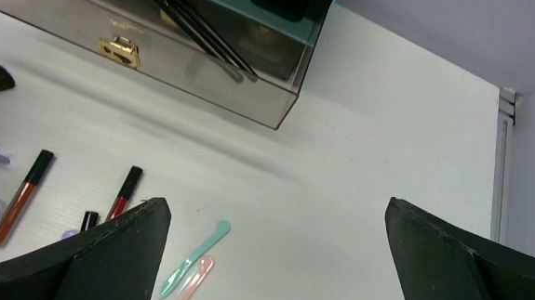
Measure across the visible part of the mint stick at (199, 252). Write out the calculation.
Physical span ≈ 10.6 cm
Opposite edges: (159, 297), (228, 221)
Apparent span = √((228 - 159)² + (297 - 221)²) = 103 px
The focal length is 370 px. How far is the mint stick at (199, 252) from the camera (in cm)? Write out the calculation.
Depth = focal length × physical span / apparent span = 370 × 10.6 / 103 = 38.1 cm
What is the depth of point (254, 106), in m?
0.352
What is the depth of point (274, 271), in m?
0.412
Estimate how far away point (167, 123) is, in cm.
44.2
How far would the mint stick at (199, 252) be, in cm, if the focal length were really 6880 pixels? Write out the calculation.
Depth = focal length × physical span / apparent span = 6880 × 10.6 / 103 = 708.0 cm
